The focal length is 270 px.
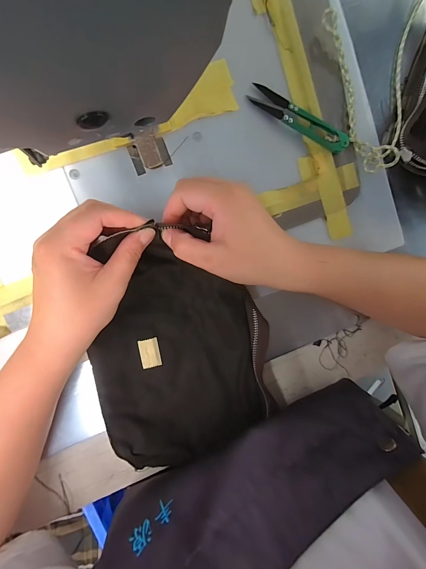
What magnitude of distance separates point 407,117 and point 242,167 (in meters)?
0.182

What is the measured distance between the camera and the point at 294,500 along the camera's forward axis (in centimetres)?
20.1

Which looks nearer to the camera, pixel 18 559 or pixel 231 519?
pixel 231 519

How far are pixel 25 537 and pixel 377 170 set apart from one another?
0.470m

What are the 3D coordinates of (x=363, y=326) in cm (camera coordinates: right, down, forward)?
(17.3, 4.8, 30.8)

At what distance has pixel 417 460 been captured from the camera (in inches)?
7.37

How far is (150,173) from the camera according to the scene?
25.0 cm

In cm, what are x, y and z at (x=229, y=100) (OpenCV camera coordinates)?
(1.5, -17.4, 25.3)

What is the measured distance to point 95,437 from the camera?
27.6cm

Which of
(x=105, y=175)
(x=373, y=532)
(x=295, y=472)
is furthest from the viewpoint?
(x=105, y=175)

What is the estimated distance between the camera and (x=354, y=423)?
0.721ft

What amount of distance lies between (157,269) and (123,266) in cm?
4.5

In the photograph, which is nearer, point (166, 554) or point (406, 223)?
point (166, 554)

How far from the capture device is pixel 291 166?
0.267m

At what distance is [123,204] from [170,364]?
0.159 m

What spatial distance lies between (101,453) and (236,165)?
321 millimetres

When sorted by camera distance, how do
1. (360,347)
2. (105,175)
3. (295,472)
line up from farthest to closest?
(360,347) > (105,175) > (295,472)

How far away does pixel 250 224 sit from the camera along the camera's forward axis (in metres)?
0.201

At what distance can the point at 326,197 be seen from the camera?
27.4cm

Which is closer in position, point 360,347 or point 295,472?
point 295,472

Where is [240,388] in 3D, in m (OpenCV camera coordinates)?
(0.029, 0.108, 0.278)

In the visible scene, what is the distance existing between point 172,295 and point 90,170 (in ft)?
0.445

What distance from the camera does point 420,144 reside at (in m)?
0.263
